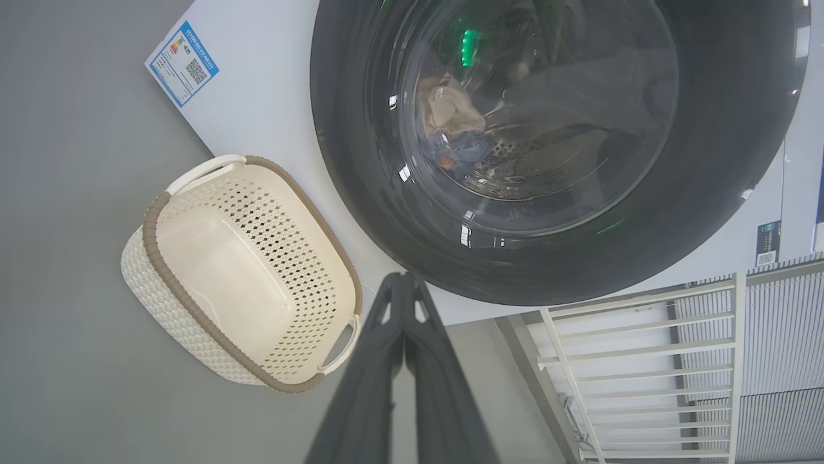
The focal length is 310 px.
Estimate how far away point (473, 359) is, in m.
1.091
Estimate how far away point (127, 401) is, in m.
0.312
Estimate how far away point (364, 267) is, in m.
0.517
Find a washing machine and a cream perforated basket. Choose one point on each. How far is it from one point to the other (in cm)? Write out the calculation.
Washing machine: at (550, 152), depth ≈ 37.2 cm
Cream perforated basket: at (239, 271), depth ≈ 48.5 cm
Offset across the image ≈ 46.3 cm
Depth offset = 48.5 − 37.2 = 11.3 cm
Distance = √(offset across the image² + depth offset²) = √(46.3² + 11.3²) = 47.7 cm
